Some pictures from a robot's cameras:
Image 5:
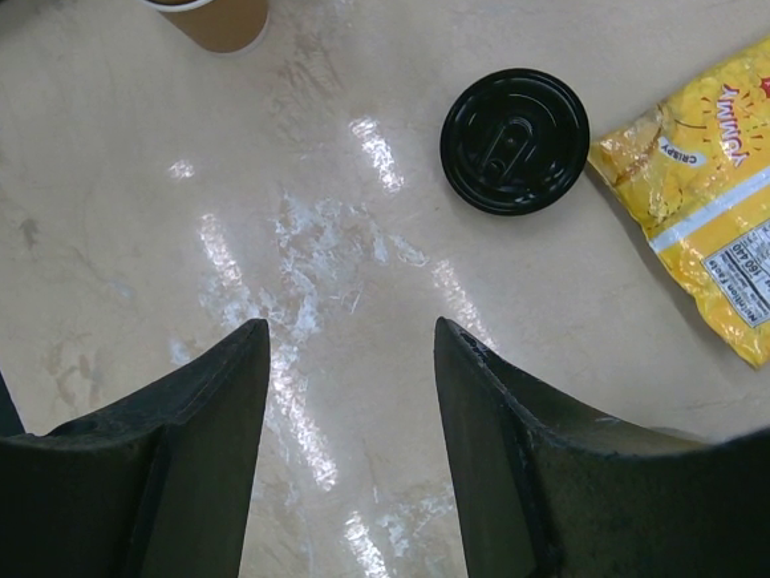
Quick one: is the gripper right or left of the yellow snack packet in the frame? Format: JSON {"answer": "left"}
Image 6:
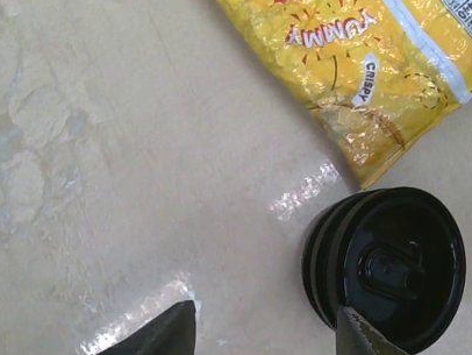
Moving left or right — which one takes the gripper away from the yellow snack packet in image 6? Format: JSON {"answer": "left"}
